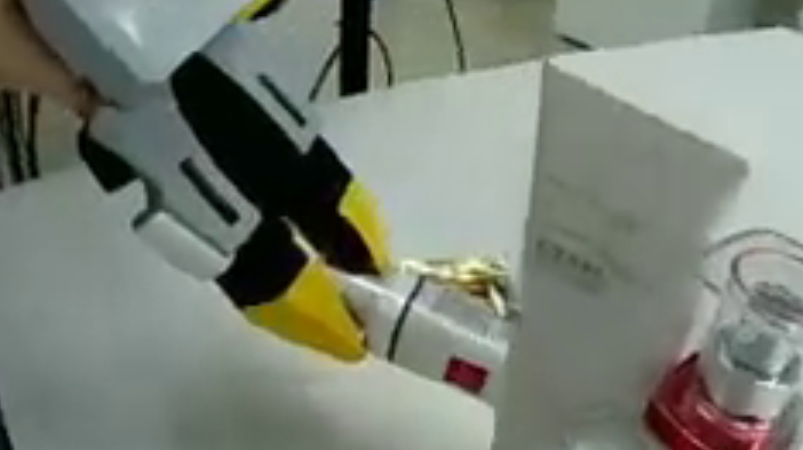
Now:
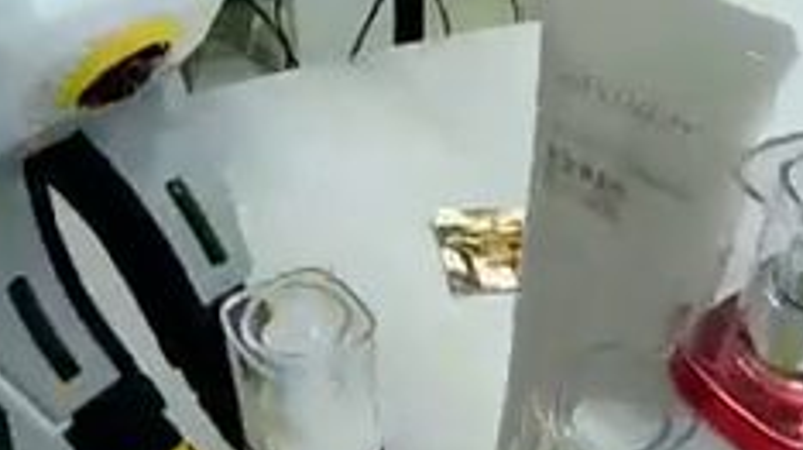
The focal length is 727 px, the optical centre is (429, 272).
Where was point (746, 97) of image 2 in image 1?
[705, 206]
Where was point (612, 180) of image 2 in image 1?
[595, 266]
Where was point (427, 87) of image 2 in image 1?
[377, 139]
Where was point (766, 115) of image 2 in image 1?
[721, 218]
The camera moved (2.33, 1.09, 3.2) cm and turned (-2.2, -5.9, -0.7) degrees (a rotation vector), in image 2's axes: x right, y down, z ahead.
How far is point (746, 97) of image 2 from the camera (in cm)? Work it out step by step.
In image 1: (705, 206)
Lens distortion: too large to triangulate
Depth ≈ 11.5 cm
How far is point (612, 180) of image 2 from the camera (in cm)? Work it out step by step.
In image 1: (595, 266)
Lens distortion: small
Corrected for the turn = (595, 266) rotated by (2.2, 5.9, 0.7) degrees = (676, 240)
Parallax in x = 676 - 612 = 64 px
Pixels from centre = 676 - 429 = 247 px
Depth = (focal length · move right - pixels from centre · move ahead) / parallax = (727 · 2.33 - 247 · 3.2) / 64 = (1693.91 - 790.4) / 64 = 903.51 / 64 = 14.1 cm
